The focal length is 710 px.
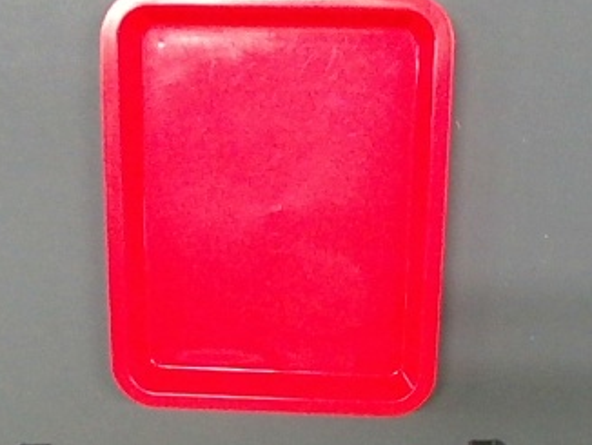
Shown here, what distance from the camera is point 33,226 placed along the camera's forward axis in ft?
1.938

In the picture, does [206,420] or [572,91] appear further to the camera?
[206,420]

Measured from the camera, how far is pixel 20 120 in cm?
57.6

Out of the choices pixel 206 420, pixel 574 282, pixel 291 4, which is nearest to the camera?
pixel 291 4

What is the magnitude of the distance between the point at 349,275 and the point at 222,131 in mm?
156

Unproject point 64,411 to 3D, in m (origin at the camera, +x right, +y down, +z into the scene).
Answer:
(-0.203, 0.166, 0.619)

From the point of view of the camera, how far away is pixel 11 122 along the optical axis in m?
0.577

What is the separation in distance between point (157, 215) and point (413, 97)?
0.746 feet

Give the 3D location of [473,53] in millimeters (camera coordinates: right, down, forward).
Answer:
(138, -131, 543)

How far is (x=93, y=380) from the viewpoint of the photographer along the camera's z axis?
612 mm

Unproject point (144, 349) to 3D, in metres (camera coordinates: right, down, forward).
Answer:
(-0.128, 0.107, 0.597)

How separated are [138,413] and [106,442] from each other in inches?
1.64

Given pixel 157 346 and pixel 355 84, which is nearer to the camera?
pixel 355 84

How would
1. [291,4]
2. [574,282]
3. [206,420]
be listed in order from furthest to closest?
[206,420] > [574,282] > [291,4]

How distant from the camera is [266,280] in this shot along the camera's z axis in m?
0.585

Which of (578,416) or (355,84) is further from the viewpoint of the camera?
(578,416)

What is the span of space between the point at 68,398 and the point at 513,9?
49.1 cm

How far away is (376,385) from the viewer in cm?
58.6

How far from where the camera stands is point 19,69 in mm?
569

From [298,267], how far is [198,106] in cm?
15.4

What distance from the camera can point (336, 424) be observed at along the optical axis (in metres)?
0.604

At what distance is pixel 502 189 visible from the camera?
56.0cm

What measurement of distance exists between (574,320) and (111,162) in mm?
396
